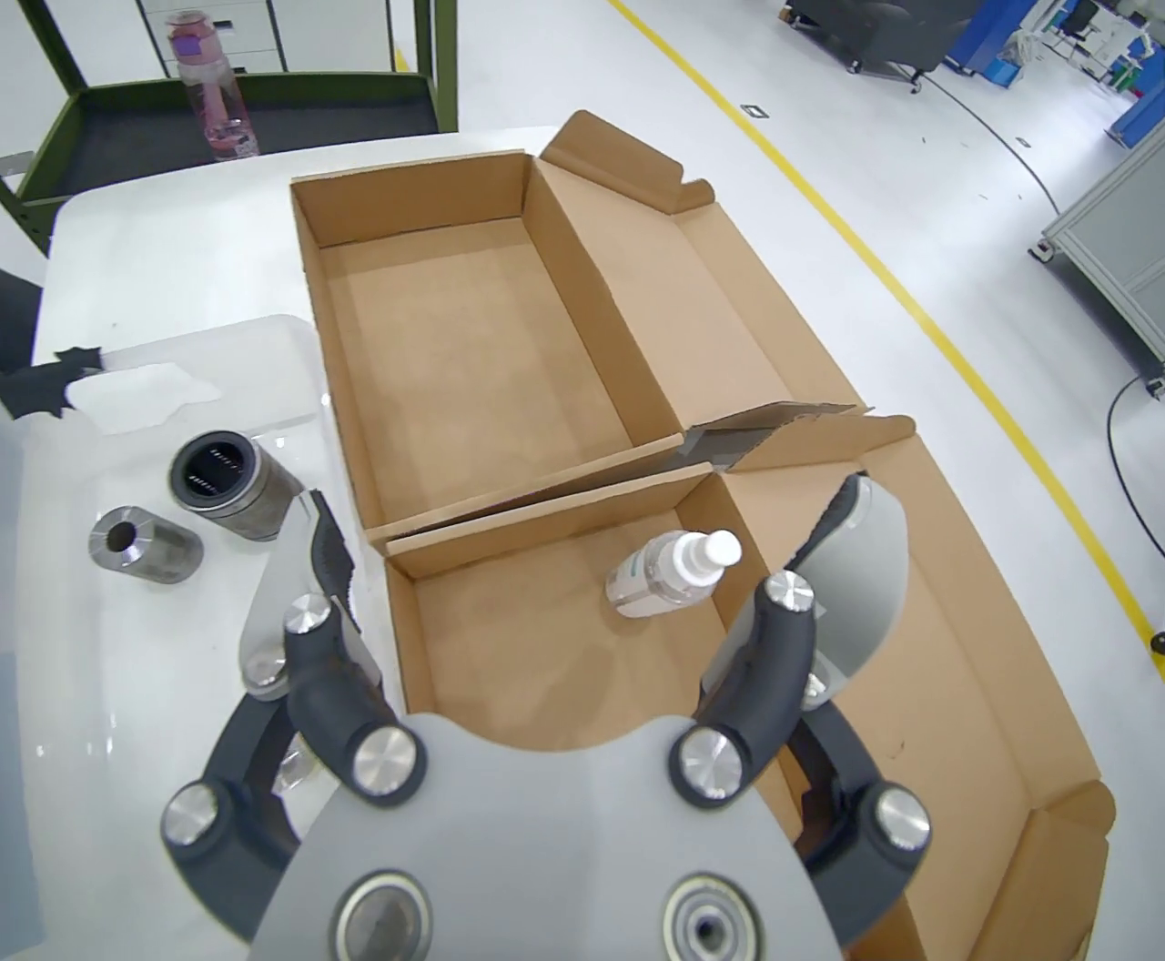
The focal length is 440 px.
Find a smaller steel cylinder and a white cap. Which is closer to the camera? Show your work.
Smaller steel cylinder: pixel (144, 545), depth ≈ 23.9 cm
White cap: pixel (723, 550), depth ≈ 18.7 cm
Comparison: 18.7 < 23.9
Closer to the camera: white cap
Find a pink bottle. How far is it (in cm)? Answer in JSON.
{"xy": [212, 92], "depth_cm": 60.6}
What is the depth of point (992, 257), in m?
1.843
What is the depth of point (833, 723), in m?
0.081
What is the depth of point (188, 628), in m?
0.269
